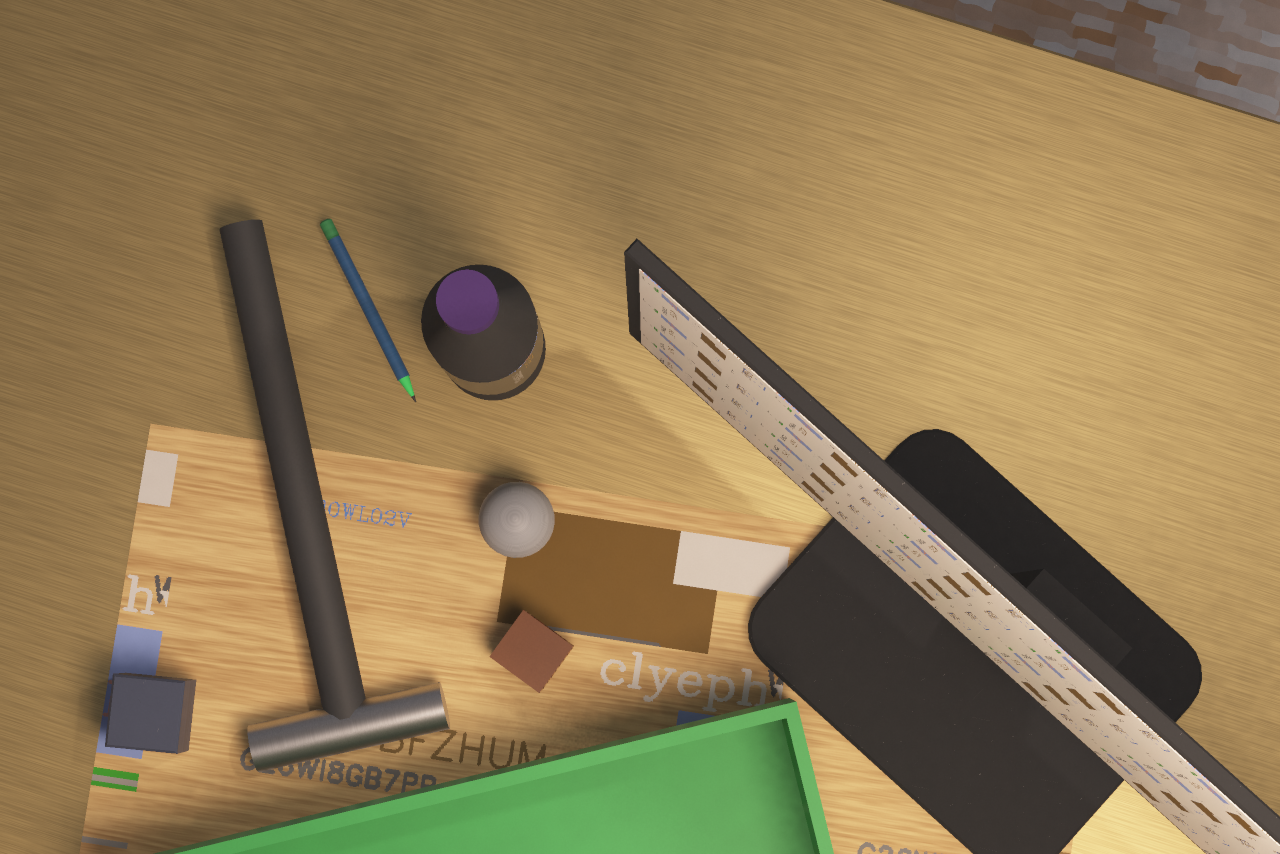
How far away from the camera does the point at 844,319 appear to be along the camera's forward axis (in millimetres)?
1566

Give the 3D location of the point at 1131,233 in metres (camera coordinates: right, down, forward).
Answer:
(0.282, -0.111, 1.569)

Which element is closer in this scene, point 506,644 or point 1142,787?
point 1142,787

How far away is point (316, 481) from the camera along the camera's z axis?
5.060 feet

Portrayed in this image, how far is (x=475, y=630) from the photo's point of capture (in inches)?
61.14

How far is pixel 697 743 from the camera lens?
1545mm

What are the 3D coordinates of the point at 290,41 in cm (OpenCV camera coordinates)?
(-20.2, -22.3, 157.9)

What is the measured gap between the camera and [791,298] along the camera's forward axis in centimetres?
156.7

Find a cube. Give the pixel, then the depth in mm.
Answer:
(150,713), 1510 mm

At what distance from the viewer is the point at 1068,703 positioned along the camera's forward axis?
132.0cm

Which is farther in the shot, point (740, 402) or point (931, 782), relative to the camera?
point (931, 782)

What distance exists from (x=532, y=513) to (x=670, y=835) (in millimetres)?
199

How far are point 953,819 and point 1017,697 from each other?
7.7cm

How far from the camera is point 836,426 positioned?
44.97 inches

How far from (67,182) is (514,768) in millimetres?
425

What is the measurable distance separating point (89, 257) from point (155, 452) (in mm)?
119

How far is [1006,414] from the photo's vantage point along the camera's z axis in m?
1.562

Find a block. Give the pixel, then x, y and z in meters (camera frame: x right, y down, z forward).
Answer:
[531, 651], at (-0.060, 0.125, 1.524)
